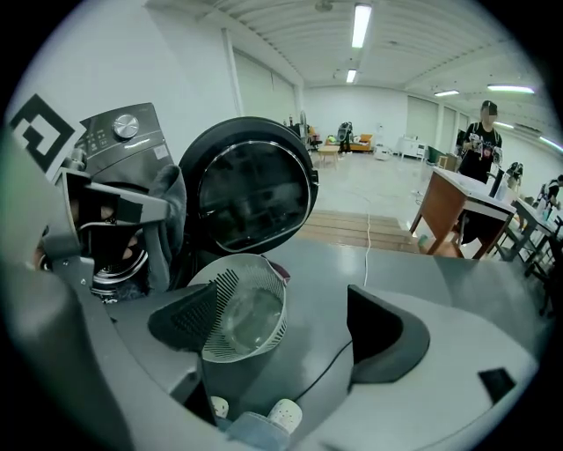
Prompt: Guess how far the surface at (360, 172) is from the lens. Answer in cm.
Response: 273.2

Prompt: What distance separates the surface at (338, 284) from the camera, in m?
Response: 0.588

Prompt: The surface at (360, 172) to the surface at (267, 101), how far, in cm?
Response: 264.1

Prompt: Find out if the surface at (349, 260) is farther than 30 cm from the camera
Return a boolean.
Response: true

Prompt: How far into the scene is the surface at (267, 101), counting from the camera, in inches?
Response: 90.7

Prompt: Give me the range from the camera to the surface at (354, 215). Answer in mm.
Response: 1310

